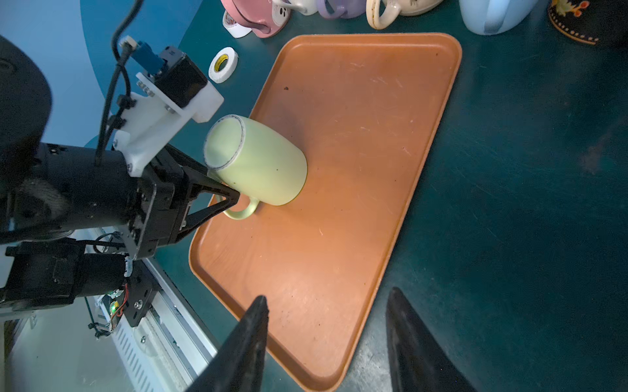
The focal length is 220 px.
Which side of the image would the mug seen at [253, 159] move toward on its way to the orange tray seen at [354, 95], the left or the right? Right
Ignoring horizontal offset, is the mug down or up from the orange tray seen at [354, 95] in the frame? Down
